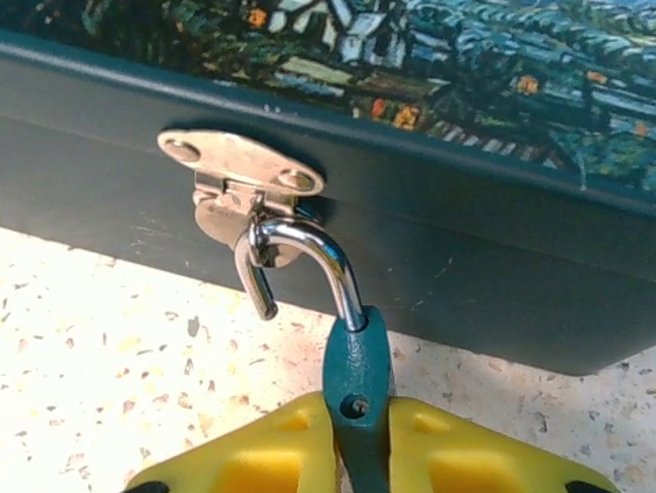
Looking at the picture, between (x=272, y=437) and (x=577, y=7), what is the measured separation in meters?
0.075

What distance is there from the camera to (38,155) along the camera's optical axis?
9.4 cm

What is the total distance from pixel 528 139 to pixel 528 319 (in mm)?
50

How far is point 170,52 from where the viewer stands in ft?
0.213

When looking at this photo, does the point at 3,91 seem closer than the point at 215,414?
Yes

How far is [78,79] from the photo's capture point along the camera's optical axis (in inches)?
2.50

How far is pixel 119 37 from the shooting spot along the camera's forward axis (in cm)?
6.6

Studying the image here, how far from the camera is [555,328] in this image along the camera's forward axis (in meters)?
0.102

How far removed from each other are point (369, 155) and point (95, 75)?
0.110 ft

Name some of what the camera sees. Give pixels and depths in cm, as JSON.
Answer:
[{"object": "hasp", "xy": [238, 160], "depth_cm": 6.8}, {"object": "padlock", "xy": [357, 394], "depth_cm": 8.5}]

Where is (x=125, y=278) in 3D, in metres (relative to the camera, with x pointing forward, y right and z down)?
(0.133, -0.049, 0.008)

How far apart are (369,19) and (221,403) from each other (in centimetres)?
8.9

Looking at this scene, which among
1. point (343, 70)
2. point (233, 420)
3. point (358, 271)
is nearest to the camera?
point (343, 70)

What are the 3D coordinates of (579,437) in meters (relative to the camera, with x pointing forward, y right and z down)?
(0.122, 0.058, 0.044)

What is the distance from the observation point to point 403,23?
69 millimetres

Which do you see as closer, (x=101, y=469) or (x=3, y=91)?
(x=3, y=91)

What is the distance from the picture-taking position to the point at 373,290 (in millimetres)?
107

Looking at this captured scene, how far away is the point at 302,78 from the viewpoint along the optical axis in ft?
0.209
